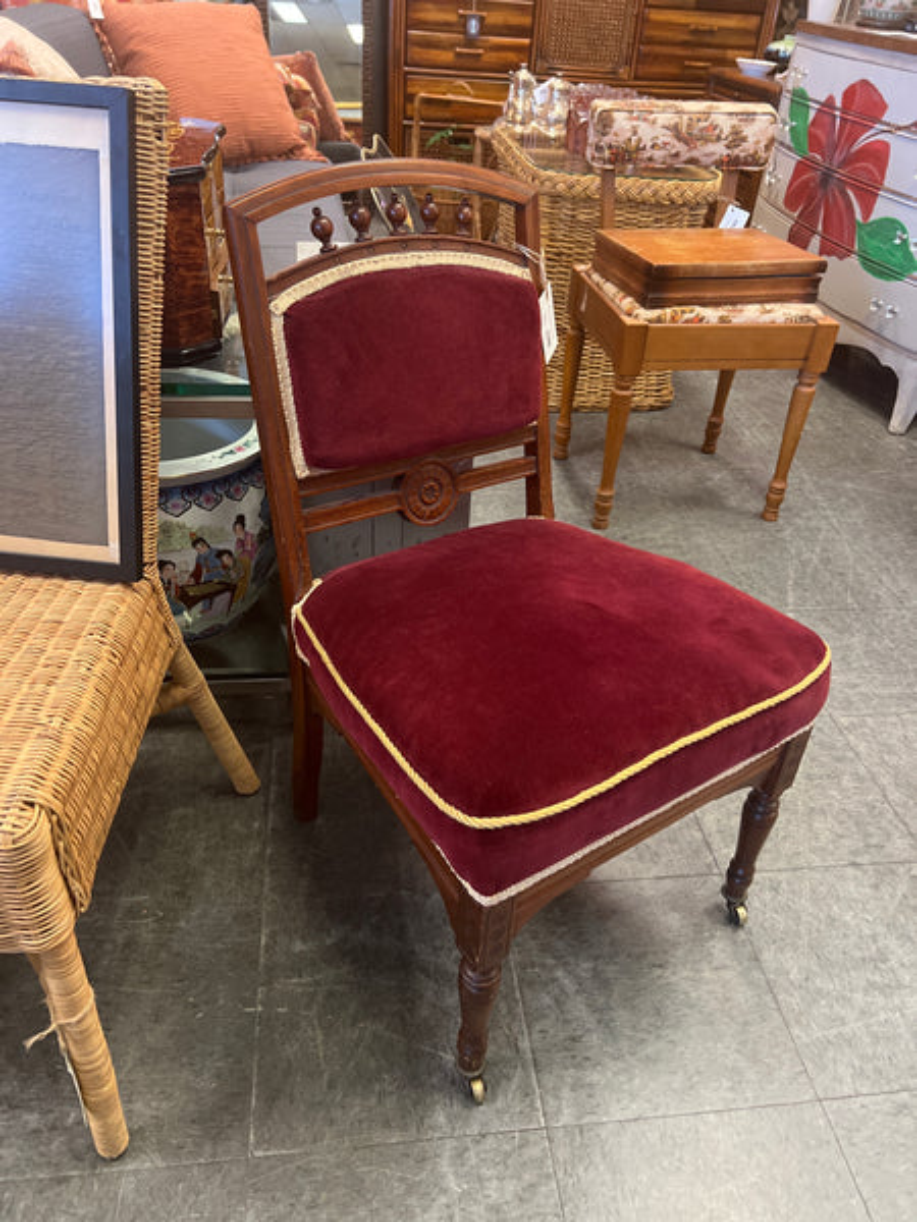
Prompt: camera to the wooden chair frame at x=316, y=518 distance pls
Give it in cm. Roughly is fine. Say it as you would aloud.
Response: One hundred thirty-one centimetres

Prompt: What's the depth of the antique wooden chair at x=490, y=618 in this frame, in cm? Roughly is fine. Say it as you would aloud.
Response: One hundred nineteen centimetres

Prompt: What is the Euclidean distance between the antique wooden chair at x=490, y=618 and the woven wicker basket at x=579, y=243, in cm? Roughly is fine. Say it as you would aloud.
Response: One hundred forty-nine centimetres

